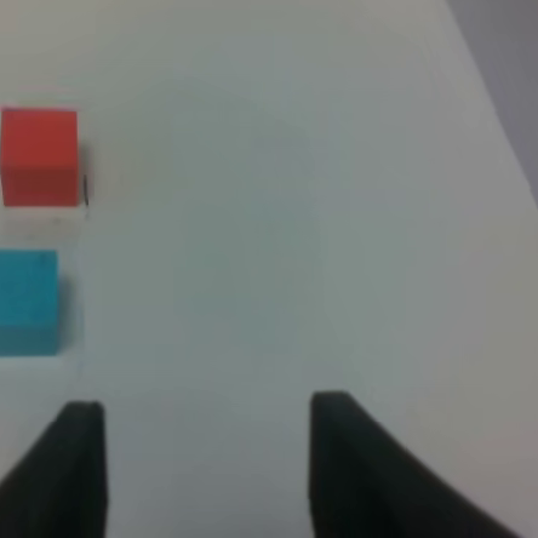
Q1. Along the approach axis, how far is the cyan-blue cube at (12, 284) ahead of the jaws? (Unit: mm) No need to be exact.
A1. 214

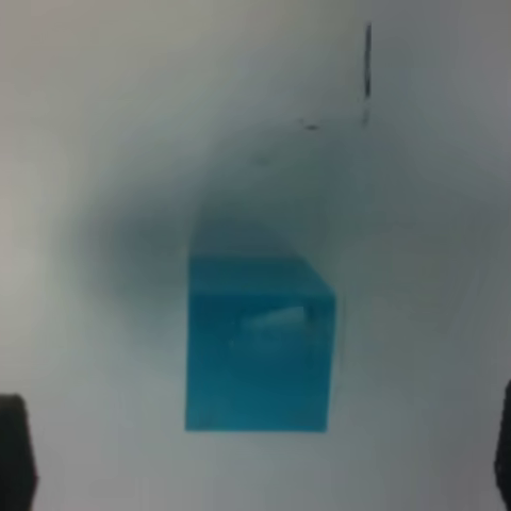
Q2. Along the approach axis, how far is the cyan-blue cube ahead of the jaws? (Unit: mm) No need to be exact.
A2. 54

